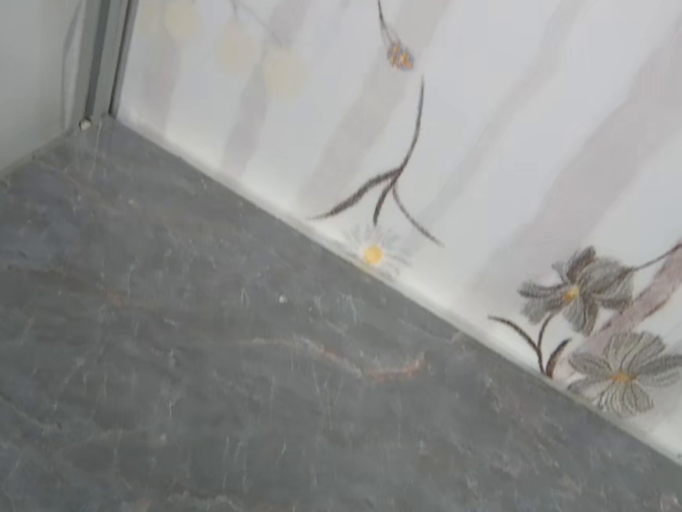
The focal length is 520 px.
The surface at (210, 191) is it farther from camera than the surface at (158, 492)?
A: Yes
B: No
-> A
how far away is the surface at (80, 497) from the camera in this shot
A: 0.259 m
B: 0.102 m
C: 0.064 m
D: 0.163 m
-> A
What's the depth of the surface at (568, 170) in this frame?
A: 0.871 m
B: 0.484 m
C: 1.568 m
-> B
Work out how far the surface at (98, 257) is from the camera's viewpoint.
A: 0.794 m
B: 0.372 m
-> B
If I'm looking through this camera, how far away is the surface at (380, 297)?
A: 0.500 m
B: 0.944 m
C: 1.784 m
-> A
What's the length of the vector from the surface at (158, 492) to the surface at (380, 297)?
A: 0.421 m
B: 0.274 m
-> B
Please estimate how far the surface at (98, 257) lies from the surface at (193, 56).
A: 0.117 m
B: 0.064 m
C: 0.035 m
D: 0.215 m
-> D
